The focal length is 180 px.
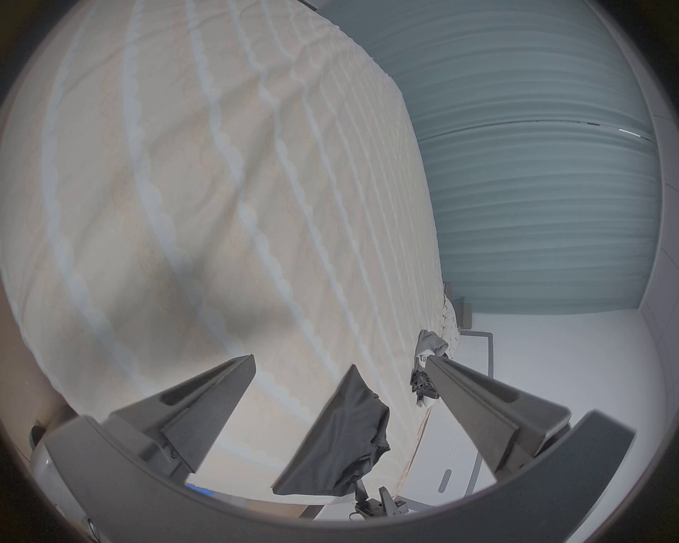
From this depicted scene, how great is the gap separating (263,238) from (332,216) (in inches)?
4.78

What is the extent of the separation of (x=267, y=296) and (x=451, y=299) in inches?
79.41

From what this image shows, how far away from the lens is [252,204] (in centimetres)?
16.3

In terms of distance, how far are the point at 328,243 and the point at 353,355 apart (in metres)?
0.195

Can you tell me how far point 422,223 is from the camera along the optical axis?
2.623 feet

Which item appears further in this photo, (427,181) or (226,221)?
(427,181)

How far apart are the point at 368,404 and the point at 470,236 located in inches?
61.67

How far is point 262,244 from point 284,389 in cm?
16.4

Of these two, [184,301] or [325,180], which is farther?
[325,180]

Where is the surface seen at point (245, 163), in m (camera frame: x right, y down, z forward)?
(-0.091, -0.106, 0.151)

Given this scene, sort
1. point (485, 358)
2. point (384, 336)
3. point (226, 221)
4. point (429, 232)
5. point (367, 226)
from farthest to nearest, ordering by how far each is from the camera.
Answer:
point (485, 358) > point (429, 232) > point (384, 336) > point (367, 226) > point (226, 221)

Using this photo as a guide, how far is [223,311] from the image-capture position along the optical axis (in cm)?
13.9

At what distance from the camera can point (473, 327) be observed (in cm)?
150.1

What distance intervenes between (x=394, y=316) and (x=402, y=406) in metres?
0.408

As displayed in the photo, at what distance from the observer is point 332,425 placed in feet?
0.762

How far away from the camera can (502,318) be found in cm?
143.5

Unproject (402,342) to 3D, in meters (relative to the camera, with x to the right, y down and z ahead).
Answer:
(0.195, 0.213, 0.517)

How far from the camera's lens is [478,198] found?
113.8cm

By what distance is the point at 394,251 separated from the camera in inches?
18.04

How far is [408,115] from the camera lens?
87.0cm

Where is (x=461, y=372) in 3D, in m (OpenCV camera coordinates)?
(0.052, 0.042, 0.062)

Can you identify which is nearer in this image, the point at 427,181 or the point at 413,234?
the point at 413,234

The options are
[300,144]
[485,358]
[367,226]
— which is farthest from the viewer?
[485,358]
